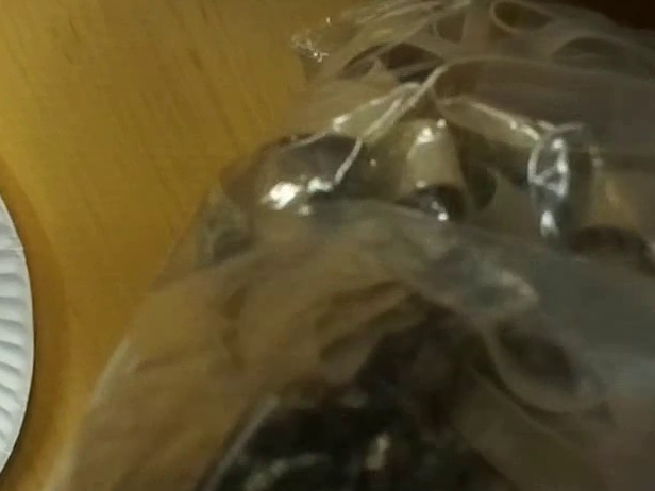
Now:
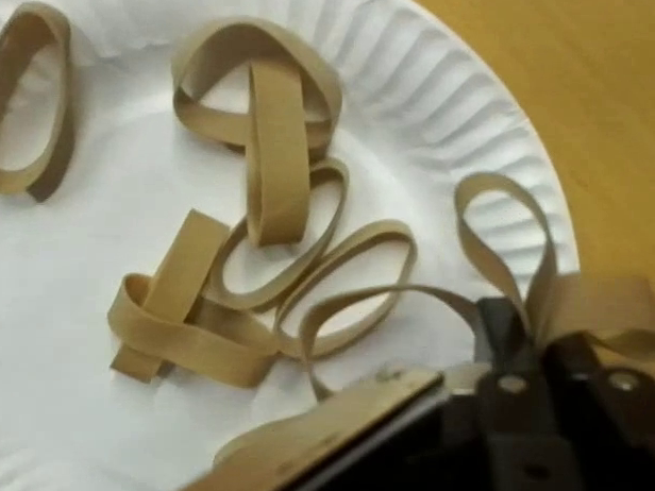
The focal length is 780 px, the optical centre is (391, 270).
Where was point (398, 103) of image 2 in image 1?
out of view
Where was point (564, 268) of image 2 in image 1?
[20, 368]
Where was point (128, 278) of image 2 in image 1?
out of view
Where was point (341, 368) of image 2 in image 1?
out of view
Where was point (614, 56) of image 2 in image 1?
[116, 229]
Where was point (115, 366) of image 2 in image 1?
out of view
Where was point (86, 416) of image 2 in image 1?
out of view
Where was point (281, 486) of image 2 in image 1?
on the gripper
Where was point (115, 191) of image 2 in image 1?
out of view
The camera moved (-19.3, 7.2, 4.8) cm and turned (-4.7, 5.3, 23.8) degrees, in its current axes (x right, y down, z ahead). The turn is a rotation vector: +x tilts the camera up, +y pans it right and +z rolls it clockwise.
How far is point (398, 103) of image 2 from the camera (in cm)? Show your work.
In image 1: out of view, so can't triangulate
Estimated depth ≈ 22.3 cm
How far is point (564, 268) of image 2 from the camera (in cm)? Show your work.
In image 1: (20, 368)
Lens distortion: small
Corrected for the turn = (20, 368) rotated by (4.7, -5.3, -23.8) degrees = (-3, 469)
Parallax in x = -3 − 564 = -567 px
Pixels from centre = -3 − 391 = -394 px
Depth = (focal length × move right − pixels from centre × move ahead) ÷ parallax = (780 × (-19.3) − (-394) × 4.8) ÷ (-567) = (-15054 − (-1891.2)) ÷ (-567) = -13162.8 ÷ (-567) = 23.2 cm
